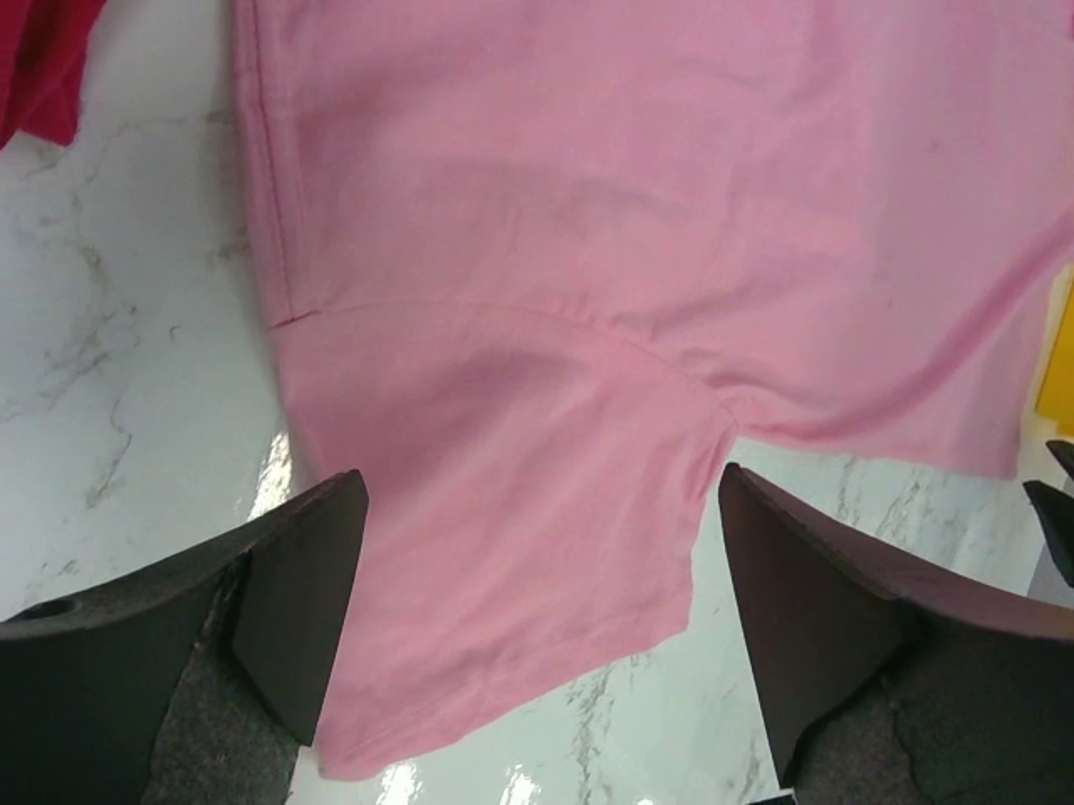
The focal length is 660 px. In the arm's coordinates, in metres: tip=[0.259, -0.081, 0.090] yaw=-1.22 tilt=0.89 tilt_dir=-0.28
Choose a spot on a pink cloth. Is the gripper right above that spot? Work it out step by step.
Pink cloth: pixel (576, 244)
Where the gripper would land: (392, 423)
Offset right in the image ≈ 0.074 m
Offset up in the image ≈ 0.058 m
Image right, in the arm's axes = (cos(yaw), sin(yaw)) = (cos(-1.22), sin(-1.22)) = (0.344, -0.939)
Image up, in the arm's axes = (-sin(yaw), cos(yaw)) = (0.939, 0.344)
Move = offset right · image right + offset up · image up = 0.074 · (0.344, -0.939) + 0.058 · (0.939, 0.344) = (0.080, -0.050) m
Goal = tip + move = (0.259, -0.081) + (0.080, -0.050) = (0.339, -0.131) m
Distance to move = √(0.080² + (-0.050)²) = 0.094 m
Lined up (within 0.02 m)? 0.094 ≥ 0.02, so no
